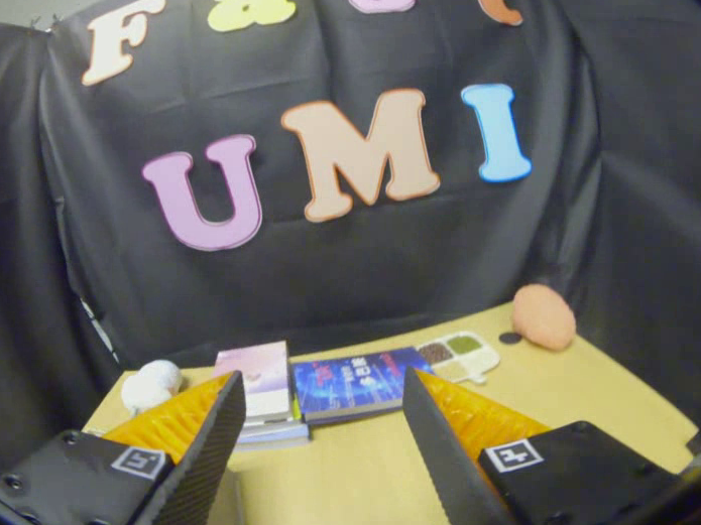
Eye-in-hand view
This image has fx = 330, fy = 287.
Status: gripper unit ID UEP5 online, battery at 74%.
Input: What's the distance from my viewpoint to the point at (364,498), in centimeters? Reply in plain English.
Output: In camera coordinates, the point at (364,498) has a depth of 35.1 centimetres.
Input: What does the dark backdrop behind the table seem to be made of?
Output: It seems to be made of fabric, like a hanging curtain or cloth.
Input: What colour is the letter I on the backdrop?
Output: Light blue
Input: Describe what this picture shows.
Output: A two-fingered gripper reaches towards a table holding some books, a divided tray and a couple of rounded objects, with large letters fixed to a backdrop behind.
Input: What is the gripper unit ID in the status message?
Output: The gripper unit ID is UEP5.
